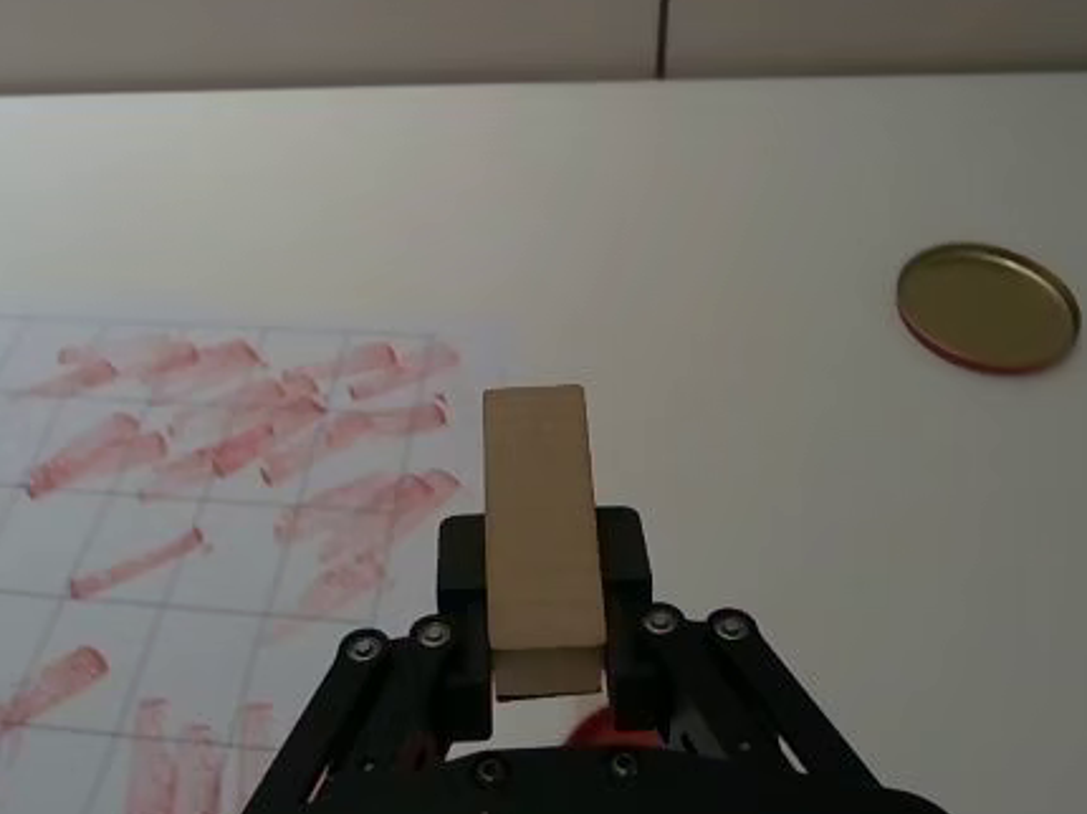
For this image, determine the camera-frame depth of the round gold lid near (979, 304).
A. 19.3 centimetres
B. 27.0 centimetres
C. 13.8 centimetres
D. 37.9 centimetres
D. 37.9 centimetres
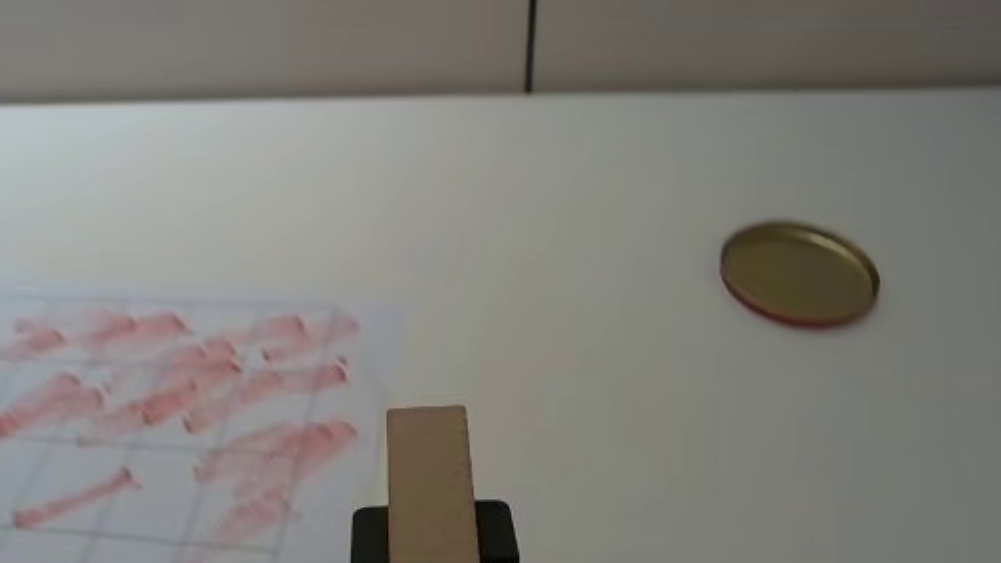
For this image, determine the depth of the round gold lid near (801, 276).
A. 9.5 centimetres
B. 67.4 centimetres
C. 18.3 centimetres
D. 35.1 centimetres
D. 35.1 centimetres
